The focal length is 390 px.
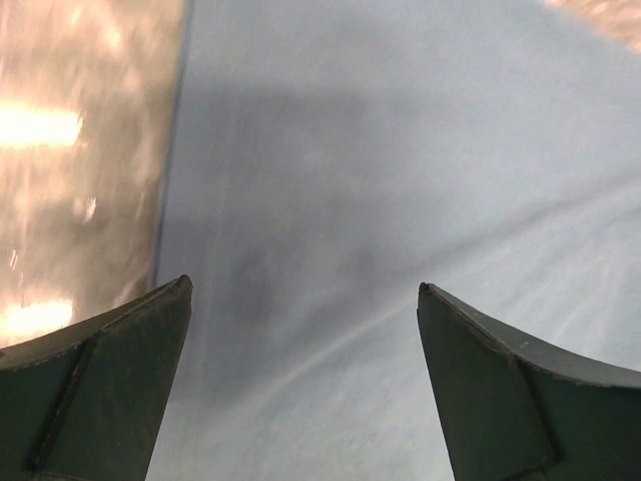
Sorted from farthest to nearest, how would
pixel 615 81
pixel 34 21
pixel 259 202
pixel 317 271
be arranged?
pixel 615 81 > pixel 317 271 > pixel 259 202 > pixel 34 21

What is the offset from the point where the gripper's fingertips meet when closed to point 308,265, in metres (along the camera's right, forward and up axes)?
(0.001, 0.041, 0.007)

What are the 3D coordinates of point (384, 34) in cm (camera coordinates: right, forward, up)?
(3.0, 17.9, 9.6)

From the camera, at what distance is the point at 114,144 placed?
0.475 feet

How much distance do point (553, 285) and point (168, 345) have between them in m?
0.261

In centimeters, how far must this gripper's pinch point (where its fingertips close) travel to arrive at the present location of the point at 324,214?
5.0

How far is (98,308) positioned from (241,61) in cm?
11.4

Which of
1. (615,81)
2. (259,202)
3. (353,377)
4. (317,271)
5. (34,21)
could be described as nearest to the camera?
(34,21)

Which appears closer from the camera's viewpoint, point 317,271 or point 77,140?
point 77,140

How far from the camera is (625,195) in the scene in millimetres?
287

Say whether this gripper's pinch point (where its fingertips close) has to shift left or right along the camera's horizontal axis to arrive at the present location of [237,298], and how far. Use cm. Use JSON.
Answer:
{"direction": "left", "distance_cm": 3.1}

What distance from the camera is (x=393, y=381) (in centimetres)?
23.2

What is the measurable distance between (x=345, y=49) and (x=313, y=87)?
0.023m

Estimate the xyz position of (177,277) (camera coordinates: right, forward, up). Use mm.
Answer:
(-60, 166, -14)

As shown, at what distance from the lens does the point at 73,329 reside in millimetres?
95

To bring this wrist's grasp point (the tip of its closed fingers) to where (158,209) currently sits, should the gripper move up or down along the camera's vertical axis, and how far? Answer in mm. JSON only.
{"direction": "up", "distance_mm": 31}

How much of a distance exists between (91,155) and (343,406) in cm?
17.6

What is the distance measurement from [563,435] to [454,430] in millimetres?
52

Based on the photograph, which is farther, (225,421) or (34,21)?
(225,421)

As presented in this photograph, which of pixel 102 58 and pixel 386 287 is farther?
pixel 386 287

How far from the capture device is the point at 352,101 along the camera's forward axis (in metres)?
0.180

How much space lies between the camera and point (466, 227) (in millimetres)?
228

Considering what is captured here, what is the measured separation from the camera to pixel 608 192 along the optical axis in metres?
0.278

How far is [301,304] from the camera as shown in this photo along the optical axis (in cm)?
19.4

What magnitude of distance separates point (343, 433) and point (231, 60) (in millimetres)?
201

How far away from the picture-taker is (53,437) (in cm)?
7.3

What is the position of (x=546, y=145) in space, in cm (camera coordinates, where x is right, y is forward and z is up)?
(14.1, 24.0, 6.0)
